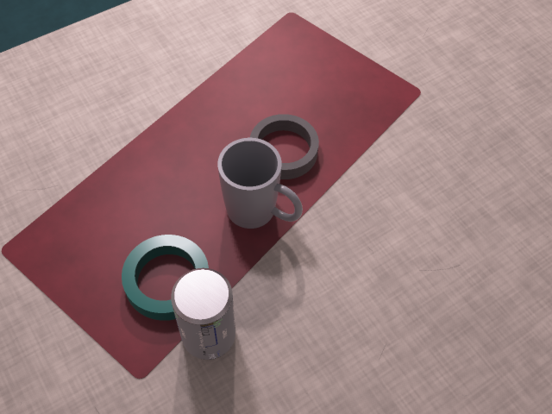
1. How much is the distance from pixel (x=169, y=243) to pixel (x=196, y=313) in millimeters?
175
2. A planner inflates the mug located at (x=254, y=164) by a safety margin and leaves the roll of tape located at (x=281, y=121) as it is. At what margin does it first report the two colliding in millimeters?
22
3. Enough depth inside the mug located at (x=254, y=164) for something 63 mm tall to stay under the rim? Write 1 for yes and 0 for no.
1
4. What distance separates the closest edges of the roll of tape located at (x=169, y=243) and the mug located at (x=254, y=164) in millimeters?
63
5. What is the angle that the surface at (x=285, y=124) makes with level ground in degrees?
88
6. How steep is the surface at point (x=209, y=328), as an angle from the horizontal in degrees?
90
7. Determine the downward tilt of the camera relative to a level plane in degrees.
59
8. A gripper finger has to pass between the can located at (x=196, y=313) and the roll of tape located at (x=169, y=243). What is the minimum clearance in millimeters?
4
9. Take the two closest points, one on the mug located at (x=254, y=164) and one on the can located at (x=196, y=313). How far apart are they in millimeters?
117
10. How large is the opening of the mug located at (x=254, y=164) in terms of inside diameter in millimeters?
69
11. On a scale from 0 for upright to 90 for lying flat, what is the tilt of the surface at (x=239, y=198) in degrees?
2
